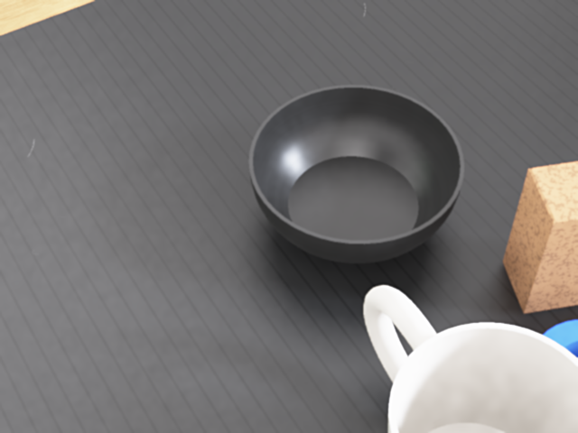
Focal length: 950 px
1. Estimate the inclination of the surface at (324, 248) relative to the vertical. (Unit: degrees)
7°
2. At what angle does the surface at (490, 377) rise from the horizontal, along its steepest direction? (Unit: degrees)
85°
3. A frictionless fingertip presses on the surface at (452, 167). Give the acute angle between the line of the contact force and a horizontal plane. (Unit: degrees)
12°
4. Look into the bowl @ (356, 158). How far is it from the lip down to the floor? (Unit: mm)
31 mm
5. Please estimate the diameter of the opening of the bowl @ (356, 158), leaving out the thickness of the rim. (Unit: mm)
91 mm
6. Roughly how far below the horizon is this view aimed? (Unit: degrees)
51°
